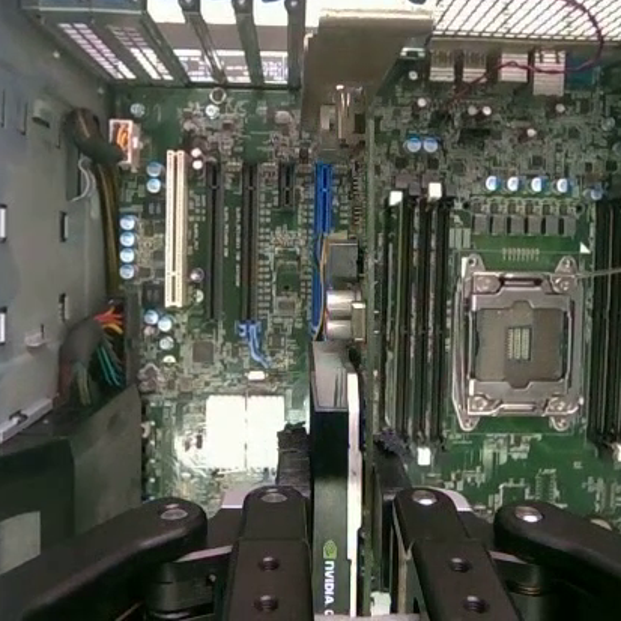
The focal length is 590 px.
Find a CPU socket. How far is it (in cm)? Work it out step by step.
Position in the image: (516, 321)
Opposite edges: (518, 272), (518, 415)
Size in pixels = 415 − 272 = 143 px
Real size ≈ 8.3 cm
Distance = focal length × real size / size in pixels = 590 × 8.3 / 143 = 34.2 cm
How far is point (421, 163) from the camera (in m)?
0.339
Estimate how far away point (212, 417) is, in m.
0.336
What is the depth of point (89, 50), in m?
0.271
